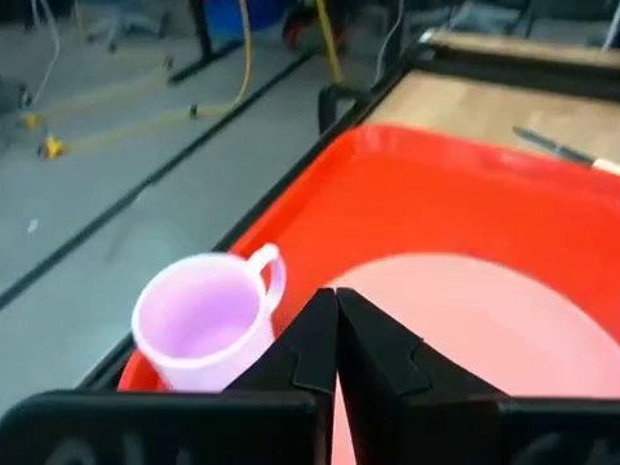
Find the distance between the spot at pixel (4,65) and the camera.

338.9 cm.

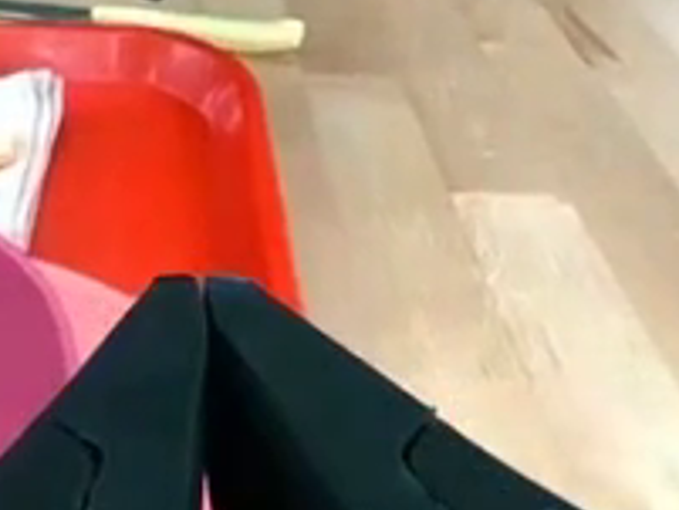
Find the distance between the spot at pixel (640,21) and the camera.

63.6 cm.

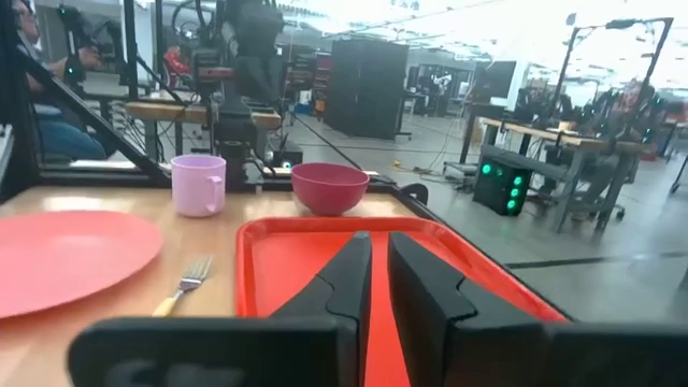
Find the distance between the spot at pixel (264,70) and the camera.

49.9 cm.

